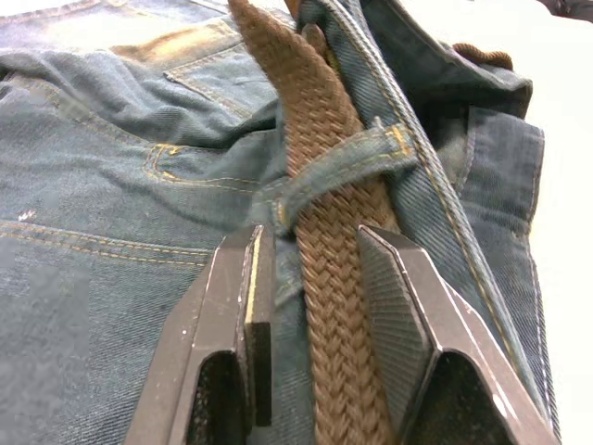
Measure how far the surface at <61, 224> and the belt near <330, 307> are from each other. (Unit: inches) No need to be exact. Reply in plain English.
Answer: The segment joining the surface at <61, 224> and the belt near <330, 307> has a length of 5 in.
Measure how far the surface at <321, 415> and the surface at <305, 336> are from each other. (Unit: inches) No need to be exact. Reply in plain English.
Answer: The segment joining the surface at <321, 415> and the surface at <305, 336> has a length of 1 in.
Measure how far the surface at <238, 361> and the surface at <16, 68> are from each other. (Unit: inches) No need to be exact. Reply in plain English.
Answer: The segment joining the surface at <238, 361> and the surface at <16, 68> has a length of 11 in.
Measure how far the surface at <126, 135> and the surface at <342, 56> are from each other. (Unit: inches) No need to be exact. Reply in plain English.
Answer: The segment joining the surface at <126, 135> and the surface at <342, 56> has a length of 6 in.
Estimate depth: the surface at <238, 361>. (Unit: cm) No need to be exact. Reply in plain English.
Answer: In camera coordinates, the surface at <238, 361> has a depth of 6 cm.
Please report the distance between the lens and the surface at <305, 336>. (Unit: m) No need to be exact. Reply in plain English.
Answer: In this image, the depth of the surface at <305, 336> is roughly 0.11 m.
